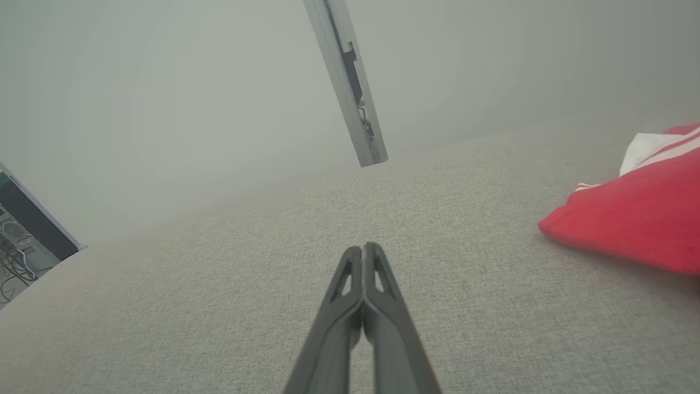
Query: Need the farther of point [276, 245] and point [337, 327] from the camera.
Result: Farther: point [276, 245]
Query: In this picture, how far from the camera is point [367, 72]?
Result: Approximately 26.0 in.
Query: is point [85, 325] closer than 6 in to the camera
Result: No
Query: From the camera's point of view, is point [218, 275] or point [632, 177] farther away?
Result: Point [218, 275], I'd say.
